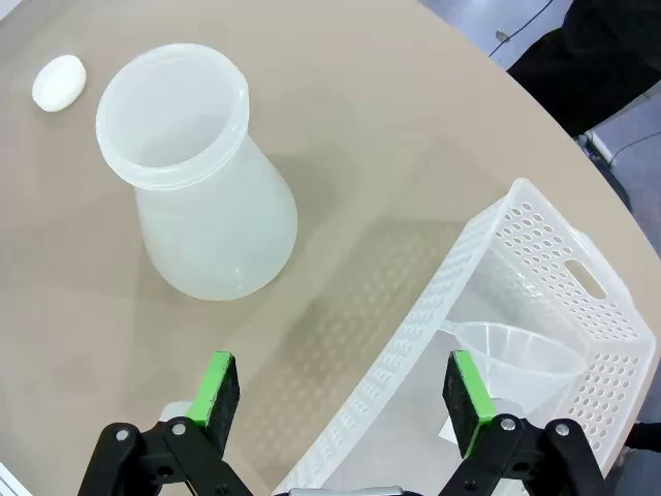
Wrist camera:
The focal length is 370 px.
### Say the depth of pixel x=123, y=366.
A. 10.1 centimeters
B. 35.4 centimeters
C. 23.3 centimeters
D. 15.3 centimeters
C.

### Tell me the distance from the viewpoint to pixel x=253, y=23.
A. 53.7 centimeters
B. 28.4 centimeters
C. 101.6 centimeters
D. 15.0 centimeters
B.

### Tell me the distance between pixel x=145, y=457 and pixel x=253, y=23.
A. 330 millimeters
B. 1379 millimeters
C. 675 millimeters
A.

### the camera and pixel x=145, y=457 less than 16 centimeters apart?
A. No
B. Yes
B.

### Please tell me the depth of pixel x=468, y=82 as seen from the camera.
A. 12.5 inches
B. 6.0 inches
A.

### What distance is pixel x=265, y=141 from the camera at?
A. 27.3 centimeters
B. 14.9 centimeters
A.

